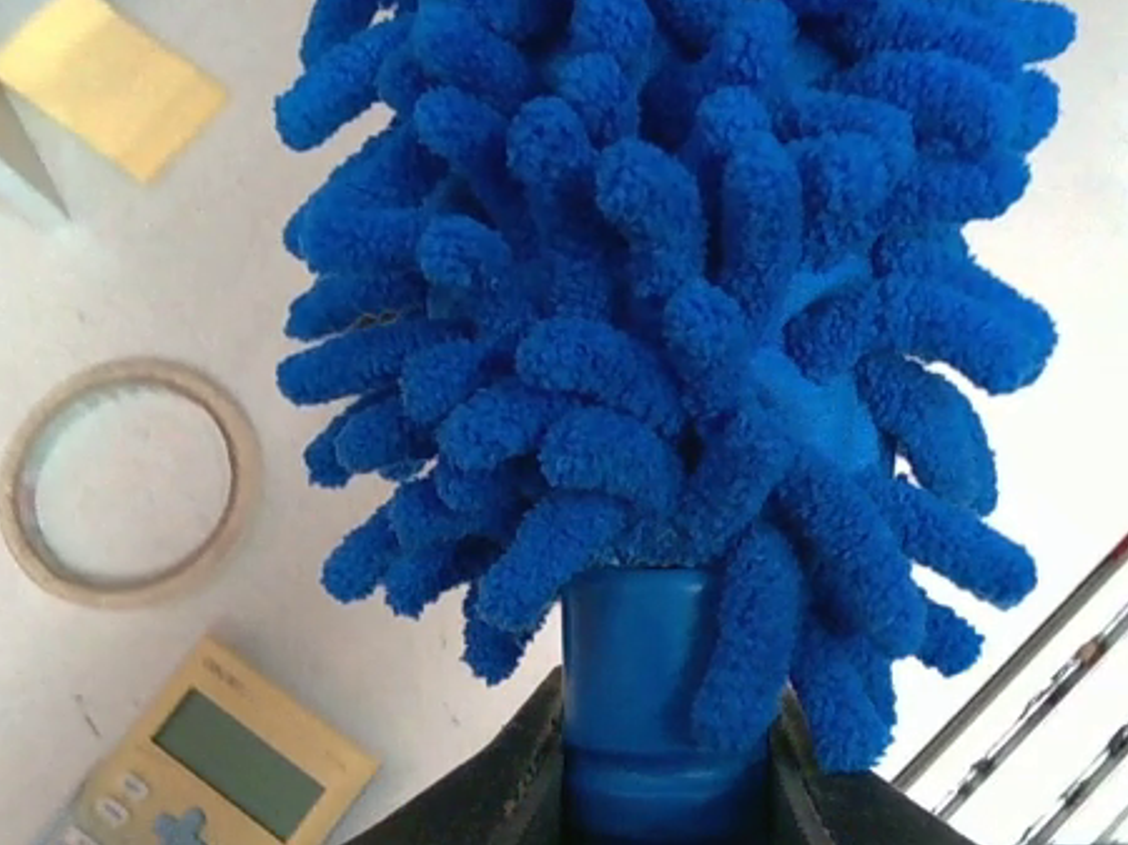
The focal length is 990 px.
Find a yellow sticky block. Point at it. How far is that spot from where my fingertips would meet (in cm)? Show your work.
Where the fingertips would meet: at (665, 691), depth ≈ 14.9 cm
Yellow sticky block: at (78, 61), depth ≈ 38.3 cm
Forward = object depth − fingertip depth = 38.3 − 14.9 = 23.4 cm
Right of the fingertips ≈ -23.4 cm
Down from the fingertips ≈ -21.9 cm
Distance = √(forward² + right² + down²) = √(23.4² + (-23.4)² + (-21.9)²) = 39.7 cm
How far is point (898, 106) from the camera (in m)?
0.102
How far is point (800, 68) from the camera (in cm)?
10.4
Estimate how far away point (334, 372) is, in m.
0.115
